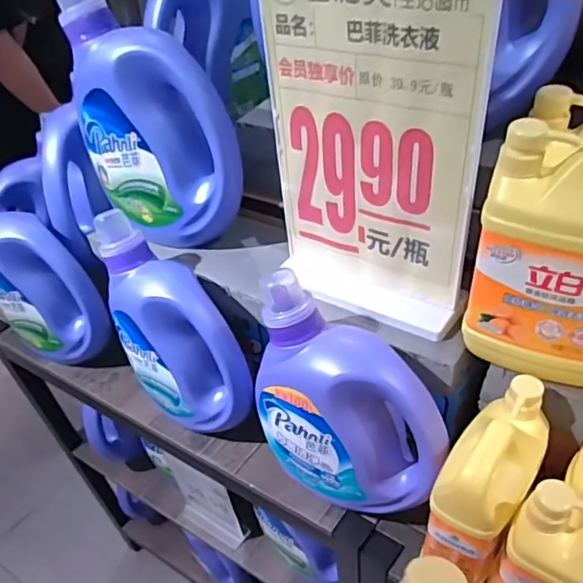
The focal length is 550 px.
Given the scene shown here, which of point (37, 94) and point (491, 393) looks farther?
point (37, 94)

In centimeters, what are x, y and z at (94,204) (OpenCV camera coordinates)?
(-29.9, -12.1, 88.0)

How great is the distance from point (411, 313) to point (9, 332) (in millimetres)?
717

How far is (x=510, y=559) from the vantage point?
1.455 feet

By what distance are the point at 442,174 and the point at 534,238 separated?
0.11 meters

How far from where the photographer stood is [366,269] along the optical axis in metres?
0.64

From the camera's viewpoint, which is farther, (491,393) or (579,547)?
(491,393)

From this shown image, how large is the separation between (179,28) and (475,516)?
746 millimetres

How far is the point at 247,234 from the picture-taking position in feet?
2.57

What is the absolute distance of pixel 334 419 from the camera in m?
0.55

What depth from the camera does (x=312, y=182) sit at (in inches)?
24.50

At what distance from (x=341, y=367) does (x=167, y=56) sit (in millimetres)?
385

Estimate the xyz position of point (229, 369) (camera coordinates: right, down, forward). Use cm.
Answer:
(-7.5, 9.9, 65.6)

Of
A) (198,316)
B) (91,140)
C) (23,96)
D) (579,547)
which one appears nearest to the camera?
(579,547)

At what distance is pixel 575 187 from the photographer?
42.9 centimetres

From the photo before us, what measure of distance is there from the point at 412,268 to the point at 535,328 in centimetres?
14.9

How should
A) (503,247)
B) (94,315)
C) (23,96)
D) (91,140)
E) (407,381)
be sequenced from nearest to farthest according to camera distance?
(503,247) < (407,381) < (91,140) < (94,315) < (23,96)

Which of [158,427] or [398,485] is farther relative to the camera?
[158,427]

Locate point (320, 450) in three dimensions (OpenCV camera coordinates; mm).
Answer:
(33, 181, 590)

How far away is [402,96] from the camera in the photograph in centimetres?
50.9

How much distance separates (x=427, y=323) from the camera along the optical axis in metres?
0.67

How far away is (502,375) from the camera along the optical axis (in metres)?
0.55

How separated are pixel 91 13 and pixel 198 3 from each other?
17.1cm
